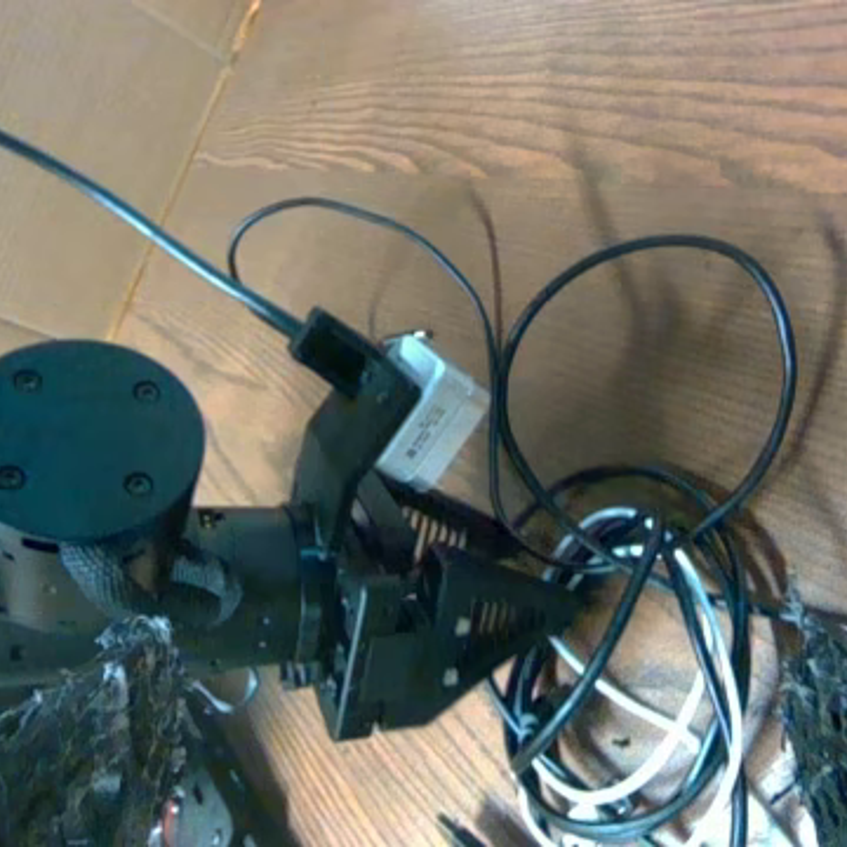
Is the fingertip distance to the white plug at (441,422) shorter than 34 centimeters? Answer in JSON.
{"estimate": true}

